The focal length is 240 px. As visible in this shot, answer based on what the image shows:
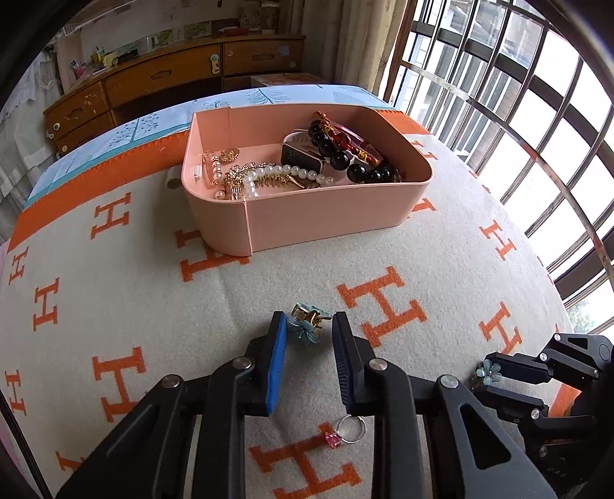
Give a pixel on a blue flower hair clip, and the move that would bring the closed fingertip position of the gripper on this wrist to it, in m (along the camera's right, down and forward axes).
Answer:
(304, 326), offset (0.000, 0.000, -0.008)

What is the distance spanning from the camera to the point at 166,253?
0.144 metres

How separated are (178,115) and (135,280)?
27.1 centimetres

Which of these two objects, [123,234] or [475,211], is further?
[475,211]

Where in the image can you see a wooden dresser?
(161,77)

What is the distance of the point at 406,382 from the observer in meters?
0.066

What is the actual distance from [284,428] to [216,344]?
5.9 cm

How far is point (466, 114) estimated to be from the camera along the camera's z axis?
1.554ft

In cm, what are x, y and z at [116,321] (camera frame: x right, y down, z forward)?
(-12.4, 4.0, 11.4)

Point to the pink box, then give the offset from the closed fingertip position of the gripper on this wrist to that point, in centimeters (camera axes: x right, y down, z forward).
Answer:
[307, 218], offset (0.1, -5.9, 0.7)

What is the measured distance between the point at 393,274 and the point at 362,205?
5.1cm

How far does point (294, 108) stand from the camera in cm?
19.0

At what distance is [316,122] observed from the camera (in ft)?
0.627

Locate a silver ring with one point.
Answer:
[347,427]

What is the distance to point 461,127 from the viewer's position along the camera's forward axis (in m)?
0.514

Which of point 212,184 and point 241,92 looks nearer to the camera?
point 212,184

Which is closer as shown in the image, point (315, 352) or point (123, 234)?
point (315, 352)

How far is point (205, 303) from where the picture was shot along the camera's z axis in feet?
0.427

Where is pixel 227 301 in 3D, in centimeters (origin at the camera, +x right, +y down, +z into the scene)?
(-4.6, 2.4, 13.3)

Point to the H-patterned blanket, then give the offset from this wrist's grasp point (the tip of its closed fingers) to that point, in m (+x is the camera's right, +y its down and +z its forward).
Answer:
[115, 268], offset (-0.140, -0.029, 0.002)

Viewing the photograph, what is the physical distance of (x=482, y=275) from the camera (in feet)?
0.534

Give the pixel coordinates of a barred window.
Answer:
[518,134]

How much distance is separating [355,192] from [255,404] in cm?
11.7
